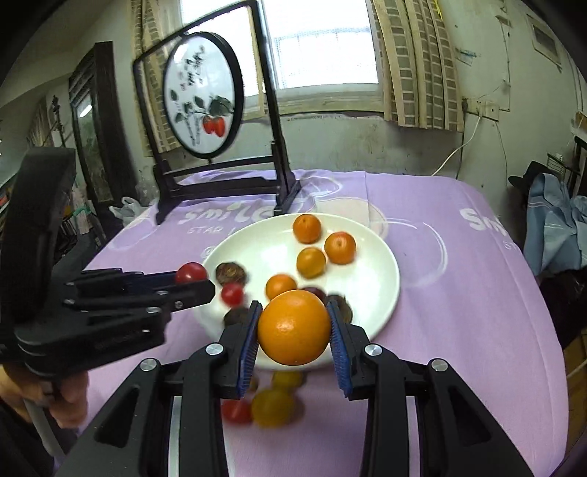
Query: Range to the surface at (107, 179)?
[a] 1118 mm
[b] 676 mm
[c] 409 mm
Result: [a] 1118 mm
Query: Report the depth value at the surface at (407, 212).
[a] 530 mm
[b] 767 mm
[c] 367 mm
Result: [c] 367 mm
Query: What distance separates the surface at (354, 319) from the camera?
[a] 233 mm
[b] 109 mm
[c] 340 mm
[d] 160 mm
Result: [a] 233 mm
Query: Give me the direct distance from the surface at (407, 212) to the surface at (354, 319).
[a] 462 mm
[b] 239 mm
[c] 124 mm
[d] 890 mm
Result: [b] 239 mm
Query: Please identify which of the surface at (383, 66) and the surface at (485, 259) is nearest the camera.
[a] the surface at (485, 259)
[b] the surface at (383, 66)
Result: [a] the surface at (485, 259)
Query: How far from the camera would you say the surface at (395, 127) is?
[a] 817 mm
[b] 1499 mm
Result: [a] 817 mm
